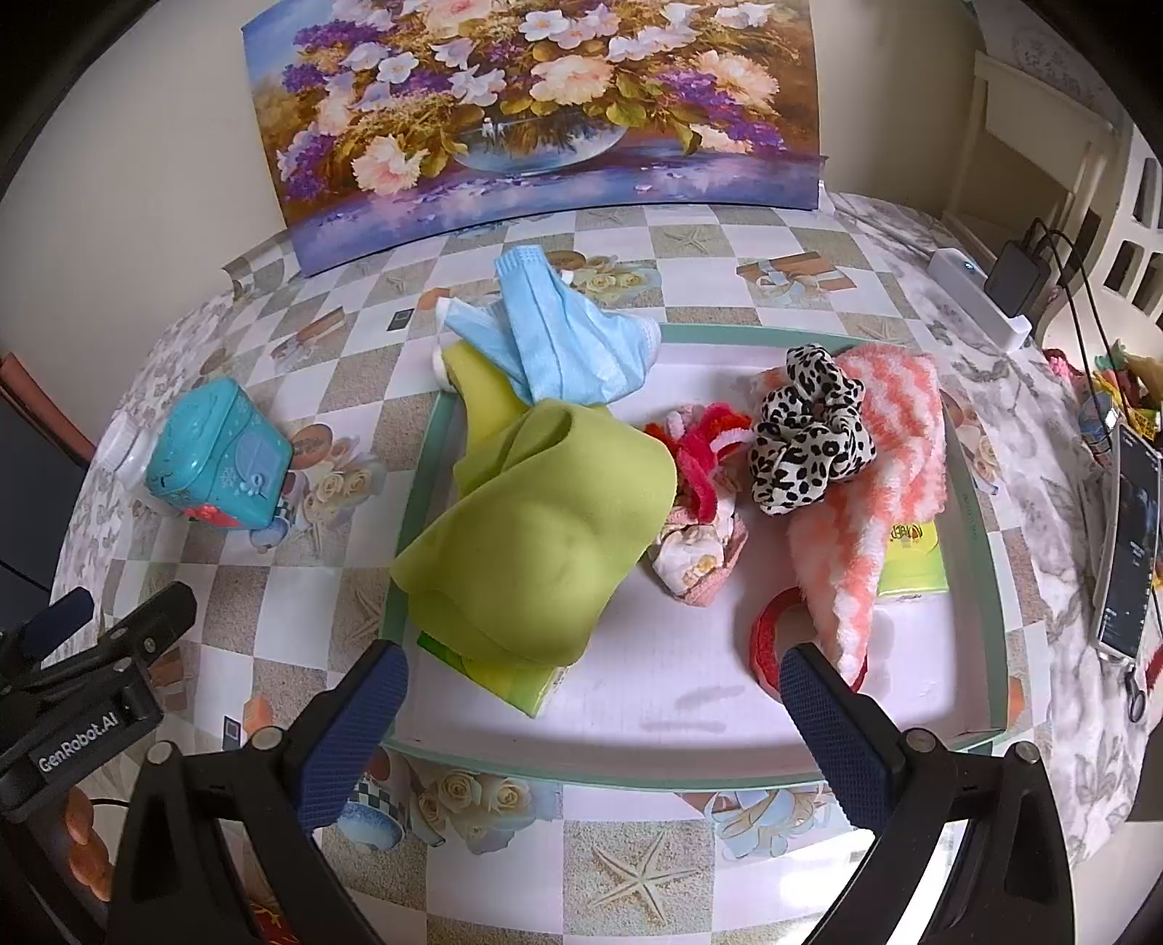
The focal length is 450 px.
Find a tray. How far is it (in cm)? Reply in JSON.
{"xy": [664, 706], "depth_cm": 17.8}
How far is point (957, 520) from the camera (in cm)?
18.2
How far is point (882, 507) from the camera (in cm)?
13.9
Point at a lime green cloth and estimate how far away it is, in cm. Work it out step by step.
Pixel: (510, 578)
Opposite edges: (457, 483), (617, 584)
Size in pixels = √((617 − 457)² + (584 − 483)²) = 189 px
True size ≈ 7.0 cm
Depth = focal length × true size / size in pixels = 450 × 7.0 / 189 = 16.7 cm
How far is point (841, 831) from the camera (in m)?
0.14
